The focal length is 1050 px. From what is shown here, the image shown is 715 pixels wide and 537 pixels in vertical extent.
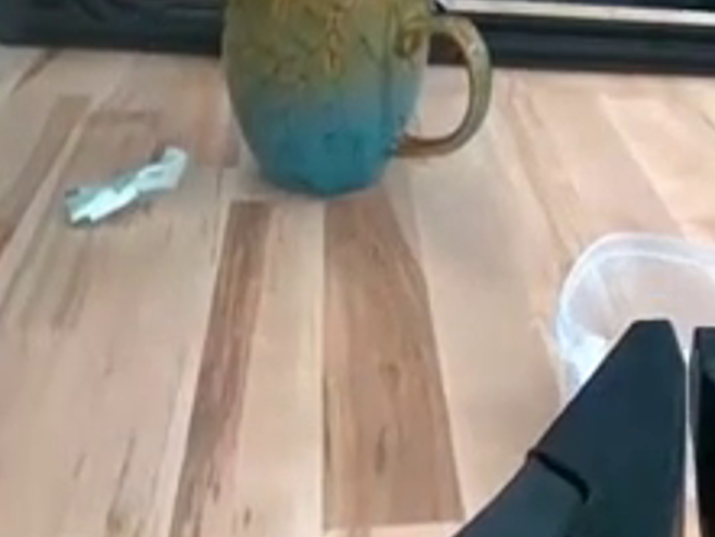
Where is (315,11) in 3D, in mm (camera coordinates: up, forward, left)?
(115, 475, 17)

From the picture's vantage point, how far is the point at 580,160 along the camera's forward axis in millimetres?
595

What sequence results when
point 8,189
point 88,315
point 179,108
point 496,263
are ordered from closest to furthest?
point 88,315
point 496,263
point 8,189
point 179,108

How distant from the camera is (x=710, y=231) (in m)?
0.52

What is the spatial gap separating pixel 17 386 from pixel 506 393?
17.2 centimetres

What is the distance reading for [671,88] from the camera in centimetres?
71.2

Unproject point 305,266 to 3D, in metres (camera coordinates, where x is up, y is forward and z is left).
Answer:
(0.001, 0.480, 0.020)

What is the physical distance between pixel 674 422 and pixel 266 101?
0.45 meters

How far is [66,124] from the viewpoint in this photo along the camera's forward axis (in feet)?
2.01

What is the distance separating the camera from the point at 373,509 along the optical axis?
1.135ft

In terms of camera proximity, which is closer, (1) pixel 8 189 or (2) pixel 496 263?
(2) pixel 496 263

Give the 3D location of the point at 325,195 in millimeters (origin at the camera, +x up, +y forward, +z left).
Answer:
(37, 543, 13)

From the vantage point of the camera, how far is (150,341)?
429mm

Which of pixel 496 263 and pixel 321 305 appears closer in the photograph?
pixel 321 305

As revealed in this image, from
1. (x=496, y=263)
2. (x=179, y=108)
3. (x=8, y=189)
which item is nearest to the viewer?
(x=496, y=263)

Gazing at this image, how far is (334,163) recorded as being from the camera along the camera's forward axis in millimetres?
526

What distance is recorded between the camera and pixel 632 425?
7.8 centimetres

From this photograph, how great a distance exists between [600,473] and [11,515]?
12.02 inches

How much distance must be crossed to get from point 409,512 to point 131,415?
107 mm

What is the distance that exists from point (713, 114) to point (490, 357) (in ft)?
1.12

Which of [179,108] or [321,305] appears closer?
[321,305]

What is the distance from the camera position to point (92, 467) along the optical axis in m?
0.37
